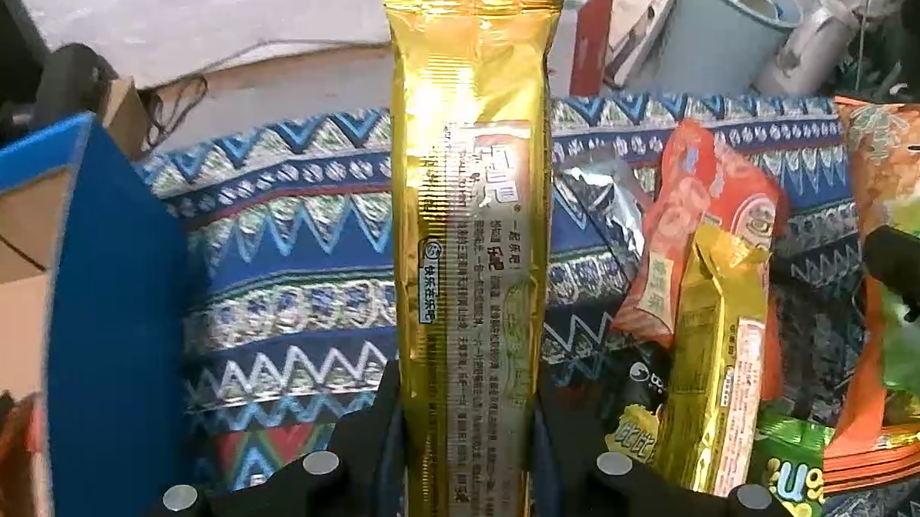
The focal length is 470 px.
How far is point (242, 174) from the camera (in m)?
0.253
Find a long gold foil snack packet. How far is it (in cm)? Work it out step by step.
Location: (472, 36)
Edge pixels: (397, 315), (541, 324)
Size in pixels = sqrt((541 - 397)^2 + (324 - 315)^2) = 144 px
True size ≈ 3.0 cm
Distance from the camera = focal length * true size / size in pixels = 470 * 3.0 / 144 = 9.8 cm
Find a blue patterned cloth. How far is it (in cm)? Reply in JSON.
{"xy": [283, 210], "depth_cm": 24.0}
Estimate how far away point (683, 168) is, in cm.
24.2
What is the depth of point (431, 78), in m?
0.093
